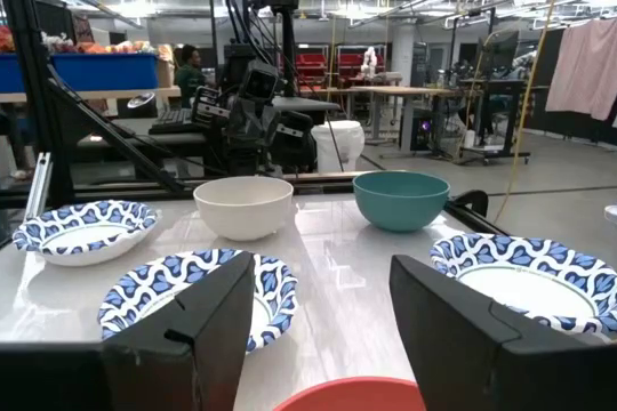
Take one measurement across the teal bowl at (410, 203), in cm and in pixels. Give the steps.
Real size ≈ 13.0 cm
Edge pixels: (357, 201), (445, 201)
Apparent size = 445 - 357 = 88 px
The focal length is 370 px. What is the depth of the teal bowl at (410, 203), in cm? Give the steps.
Distance = focal length · real size / apparent size = 370 · 13.0 / 88 = 54.7 cm
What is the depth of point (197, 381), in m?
0.063
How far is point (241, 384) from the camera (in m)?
0.287
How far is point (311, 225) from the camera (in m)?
0.585
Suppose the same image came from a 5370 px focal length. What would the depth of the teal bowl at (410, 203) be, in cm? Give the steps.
Distance = focal length · real size / apparent size = 5370 · 13.0 / 88 = 793.3 cm
